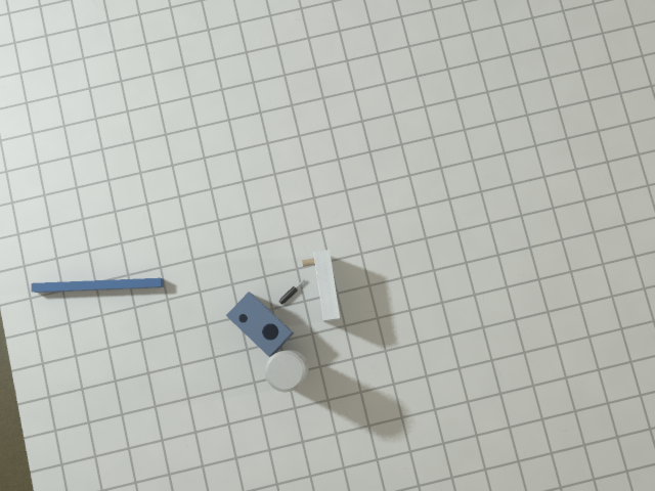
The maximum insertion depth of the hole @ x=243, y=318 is 0.011m.
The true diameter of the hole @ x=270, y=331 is 0.023m.
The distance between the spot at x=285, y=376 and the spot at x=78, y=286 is 0.352m.
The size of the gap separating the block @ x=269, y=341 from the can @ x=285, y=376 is 0.005m.
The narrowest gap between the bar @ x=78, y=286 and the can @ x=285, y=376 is 0.197m.
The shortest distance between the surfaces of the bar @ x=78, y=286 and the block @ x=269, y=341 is 0.111m.
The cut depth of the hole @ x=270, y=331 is 0.026m.
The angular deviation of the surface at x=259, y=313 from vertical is 90°.
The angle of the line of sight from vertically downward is 7°.
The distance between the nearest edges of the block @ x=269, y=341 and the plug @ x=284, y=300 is 0.018m.
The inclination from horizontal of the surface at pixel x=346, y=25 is 0°.
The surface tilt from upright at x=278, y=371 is 90°.
